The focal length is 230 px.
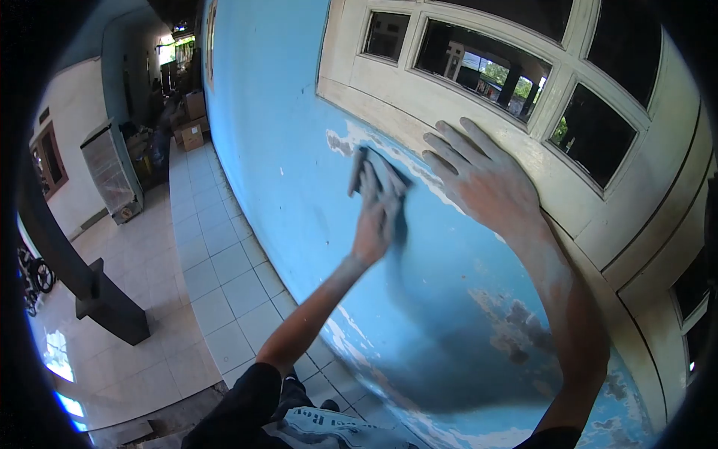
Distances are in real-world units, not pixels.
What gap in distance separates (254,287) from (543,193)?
1773mm

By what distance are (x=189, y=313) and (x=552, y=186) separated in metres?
2.374

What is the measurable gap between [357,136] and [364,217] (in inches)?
5.67

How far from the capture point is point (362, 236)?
1.213 ft

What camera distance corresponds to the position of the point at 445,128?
241mm

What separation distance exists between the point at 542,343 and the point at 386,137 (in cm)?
40.1

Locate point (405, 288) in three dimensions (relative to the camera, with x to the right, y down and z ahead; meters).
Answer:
(0.093, 0.131, 0.450)

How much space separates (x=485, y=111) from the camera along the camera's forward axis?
0.670ft

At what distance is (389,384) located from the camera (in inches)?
31.99

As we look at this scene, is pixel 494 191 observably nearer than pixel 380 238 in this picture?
Yes

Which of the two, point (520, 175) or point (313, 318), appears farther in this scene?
point (313, 318)

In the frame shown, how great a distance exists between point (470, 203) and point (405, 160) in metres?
0.134

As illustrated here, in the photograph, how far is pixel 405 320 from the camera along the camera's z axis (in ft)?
1.615

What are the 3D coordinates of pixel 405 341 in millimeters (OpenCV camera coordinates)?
(118, 306, 541)

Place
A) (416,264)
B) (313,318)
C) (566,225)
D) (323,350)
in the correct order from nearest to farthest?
(566,225)
(313,318)
(416,264)
(323,350)

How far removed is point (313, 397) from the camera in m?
1.070

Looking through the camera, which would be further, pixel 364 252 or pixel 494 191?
pixel 364 252

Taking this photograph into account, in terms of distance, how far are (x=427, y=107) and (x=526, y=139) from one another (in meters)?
0.131

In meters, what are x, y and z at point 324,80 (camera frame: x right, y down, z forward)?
(-0.073, -0.287, 0.392)

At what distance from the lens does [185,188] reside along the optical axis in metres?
2.233

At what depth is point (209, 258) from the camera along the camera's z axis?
1.636m

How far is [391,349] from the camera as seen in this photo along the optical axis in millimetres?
629

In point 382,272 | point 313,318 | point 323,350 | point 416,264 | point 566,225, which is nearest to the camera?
point 566,225
